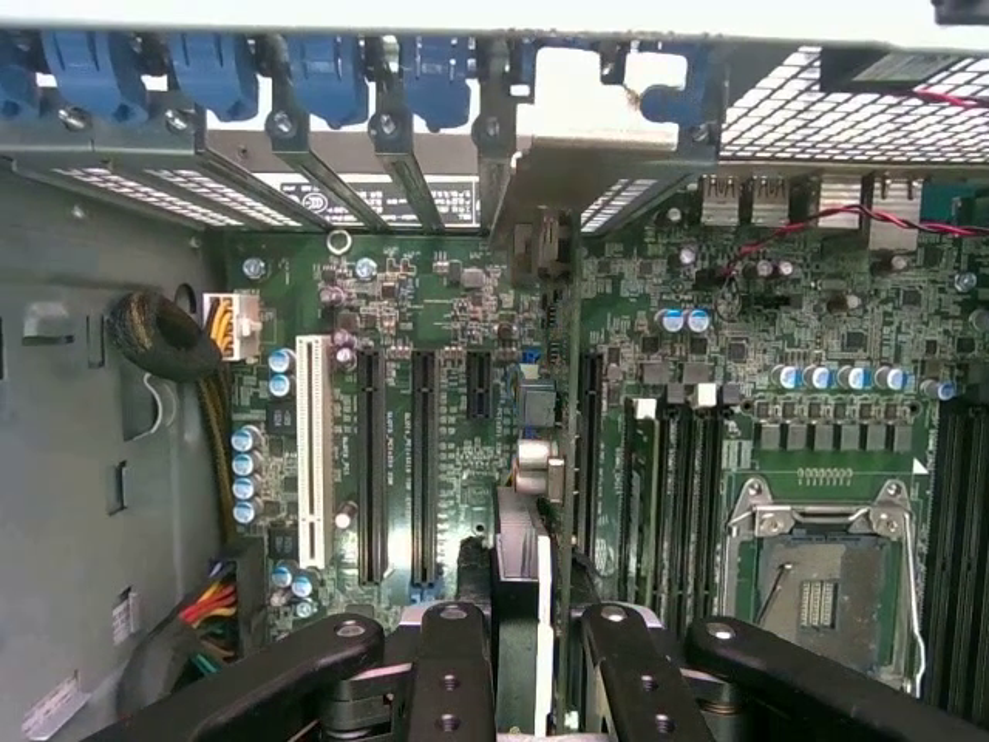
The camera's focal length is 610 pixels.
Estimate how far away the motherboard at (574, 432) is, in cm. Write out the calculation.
Actual size ≈ 27.5 cm
Edges: (233, 404), (934, 462)
Size in the image = √((934 - 233)² + (462 - 404)²) = 703 px
Depth = focal length × actual size / size in the image = 610 × 27.5 / 703 = 23.9 cm
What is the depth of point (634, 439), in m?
0.23
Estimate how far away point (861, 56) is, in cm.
9.0
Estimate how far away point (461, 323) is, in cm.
23.1
